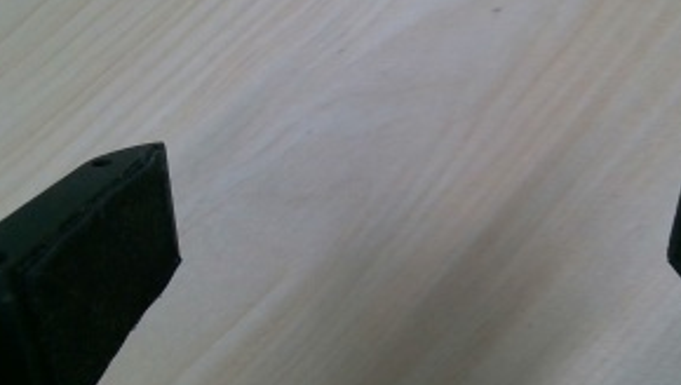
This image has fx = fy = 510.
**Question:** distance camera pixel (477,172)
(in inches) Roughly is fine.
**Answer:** Approximately 5 in.

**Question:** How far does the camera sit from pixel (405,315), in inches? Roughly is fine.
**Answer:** Somewhere near 5 in.

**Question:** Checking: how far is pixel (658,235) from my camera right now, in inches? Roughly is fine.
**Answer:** Maybe 5 in.

